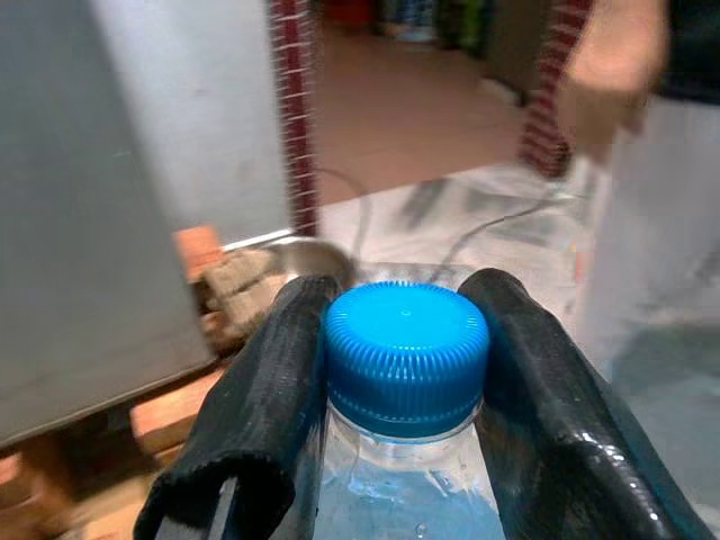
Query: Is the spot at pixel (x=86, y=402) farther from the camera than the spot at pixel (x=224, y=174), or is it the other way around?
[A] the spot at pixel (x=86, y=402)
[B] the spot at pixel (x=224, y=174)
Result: B
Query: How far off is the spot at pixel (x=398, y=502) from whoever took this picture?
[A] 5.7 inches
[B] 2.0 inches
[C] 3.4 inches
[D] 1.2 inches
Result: C
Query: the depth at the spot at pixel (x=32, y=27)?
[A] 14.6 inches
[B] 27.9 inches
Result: A
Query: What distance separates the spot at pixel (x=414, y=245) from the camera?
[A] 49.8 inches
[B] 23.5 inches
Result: A
